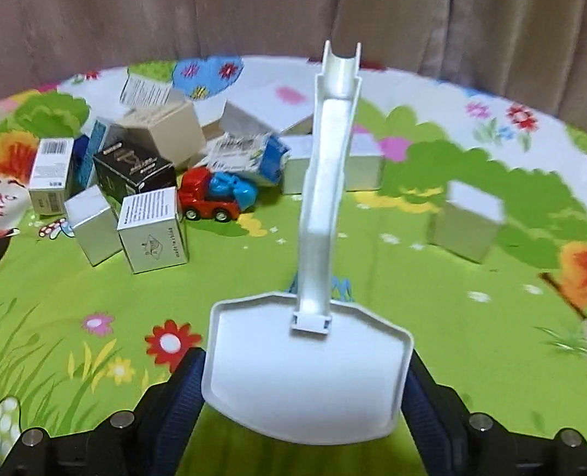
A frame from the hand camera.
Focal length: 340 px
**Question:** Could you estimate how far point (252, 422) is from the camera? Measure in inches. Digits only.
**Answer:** 3.7

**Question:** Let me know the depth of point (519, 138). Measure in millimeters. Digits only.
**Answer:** 325

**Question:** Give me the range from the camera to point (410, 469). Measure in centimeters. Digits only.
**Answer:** 12.5

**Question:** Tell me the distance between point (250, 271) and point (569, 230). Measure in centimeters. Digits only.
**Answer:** 30.7

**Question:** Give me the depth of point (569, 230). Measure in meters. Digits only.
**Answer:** 0.252

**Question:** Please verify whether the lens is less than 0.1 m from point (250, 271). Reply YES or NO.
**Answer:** NO

